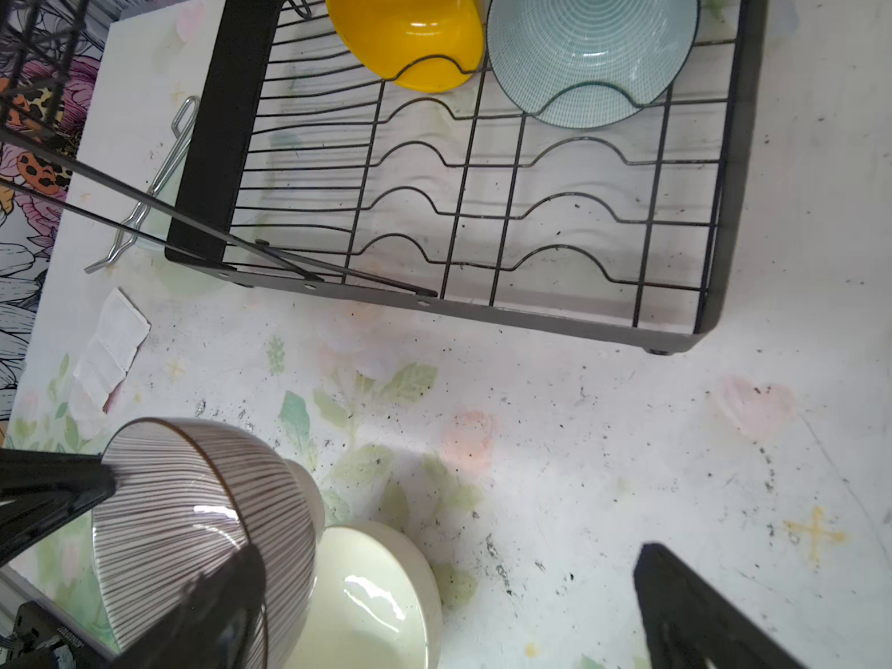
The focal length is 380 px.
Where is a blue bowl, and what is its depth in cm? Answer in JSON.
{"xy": [589, 46], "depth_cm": 25.8}
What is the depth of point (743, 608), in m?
0.209
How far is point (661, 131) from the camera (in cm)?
24.8
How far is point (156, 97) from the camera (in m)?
0.491
